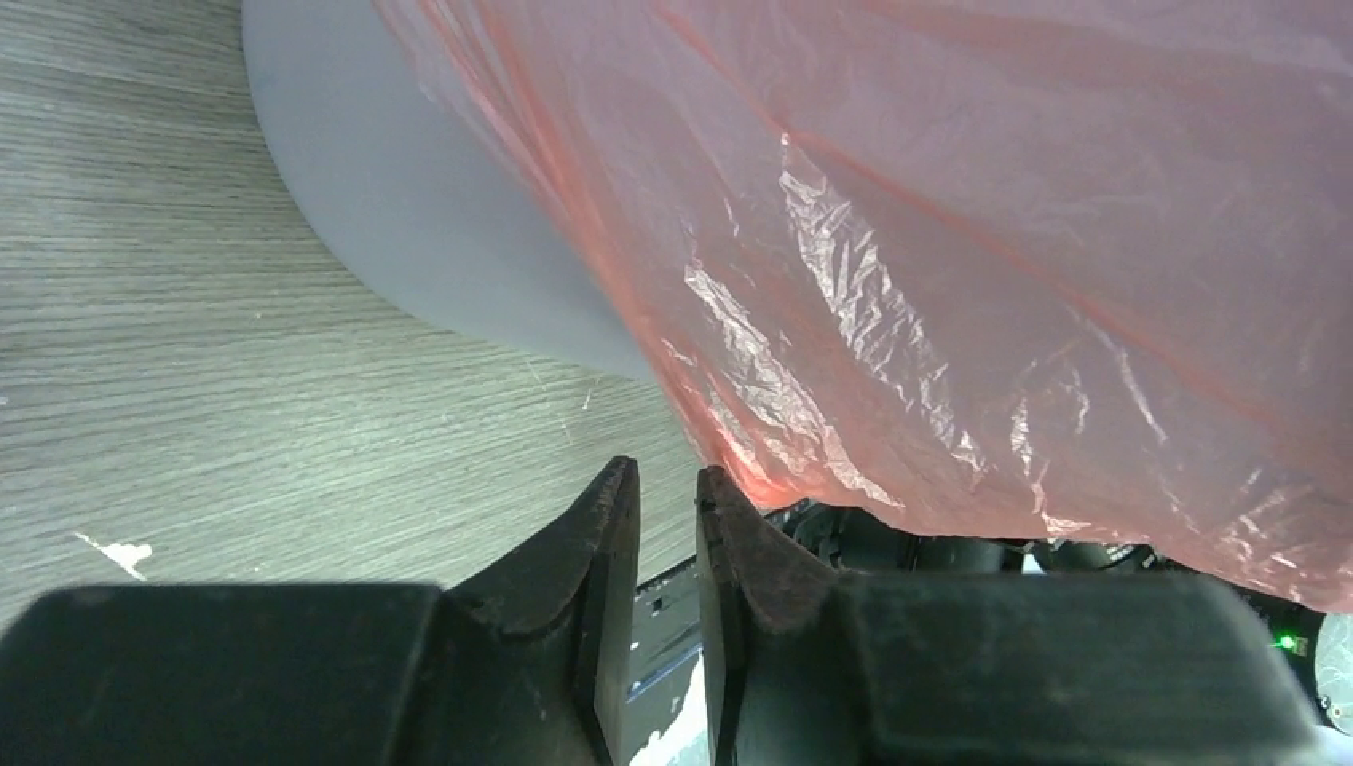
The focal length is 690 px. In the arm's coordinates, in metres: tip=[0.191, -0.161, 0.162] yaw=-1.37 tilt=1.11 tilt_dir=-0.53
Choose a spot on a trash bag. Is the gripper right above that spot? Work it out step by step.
Trash bag: pixel (956, 224)
Where the gripper would land: (664, 470)
Error right in the image: about -0.019 m (as if seen from straight overhead; perspective puts the point's pixel right of the landing spot)
Error up in the image: about 0.048 m
Image right, in the arm's axes = (cos(yaw), sin(yaw)) = (cos(-1.37), sin(-1.37)) = (0.199, -0.980)
Image up, in the arm's axes = (-sin(yaw), cos(yaw)) = (0.980, 0.199)
Move = error right * image right + error up * image up = -0.019 * (0.199, -0.980) + 0.048 * (0.980, 0.199) = (0.043, 0.028) m
New position = tip + move = (0.191, -0.161) + (0.043, 0.028) = (0.234, -0.133) m
Distance to move = sqrt(0.043^2 + 0.028^2) = 0.051 m
Lined up (within 0.02 m)? 0.051 >= 0.02, so no
